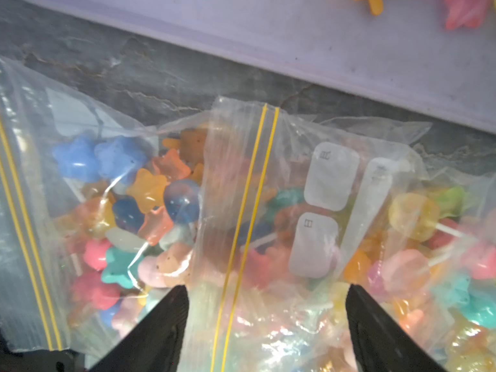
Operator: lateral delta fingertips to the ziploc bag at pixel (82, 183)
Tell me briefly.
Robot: That's 9.7 centimeters to the left.
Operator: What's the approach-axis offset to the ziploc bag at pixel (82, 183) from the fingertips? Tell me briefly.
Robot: Roughly 3.7 centimeters.
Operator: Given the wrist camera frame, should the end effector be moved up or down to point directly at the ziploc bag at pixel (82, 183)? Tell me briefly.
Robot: Go up.
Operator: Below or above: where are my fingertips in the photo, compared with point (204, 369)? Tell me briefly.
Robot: The fingertips appear above point (204, 369) in the photo.
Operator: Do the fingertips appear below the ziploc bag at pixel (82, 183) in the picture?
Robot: Yes.
